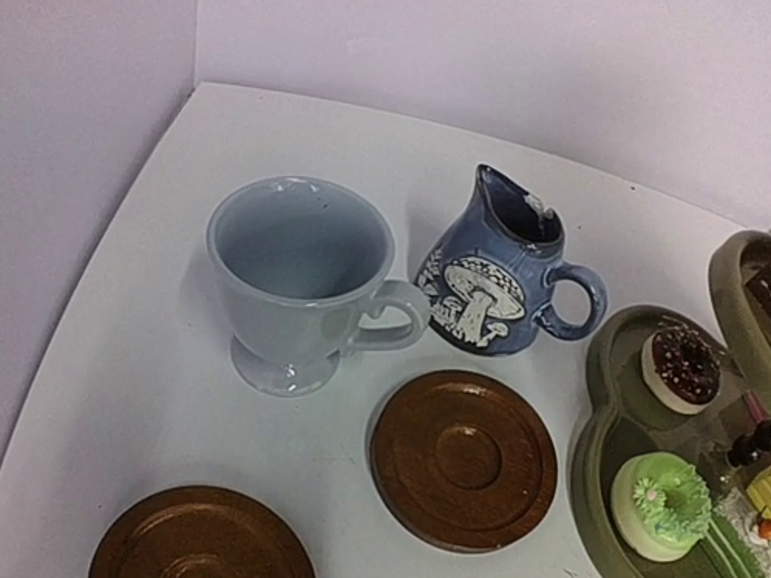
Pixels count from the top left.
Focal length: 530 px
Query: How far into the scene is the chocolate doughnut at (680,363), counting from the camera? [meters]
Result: about 0.338m
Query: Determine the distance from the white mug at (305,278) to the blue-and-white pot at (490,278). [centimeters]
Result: about 10.8cm
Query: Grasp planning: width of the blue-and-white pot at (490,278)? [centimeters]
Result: about 11.2cm
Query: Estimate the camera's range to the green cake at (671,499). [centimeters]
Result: about 28.3cm
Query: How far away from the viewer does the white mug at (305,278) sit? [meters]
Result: about 0.287m
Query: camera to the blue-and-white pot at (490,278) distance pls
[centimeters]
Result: about 30.4cm
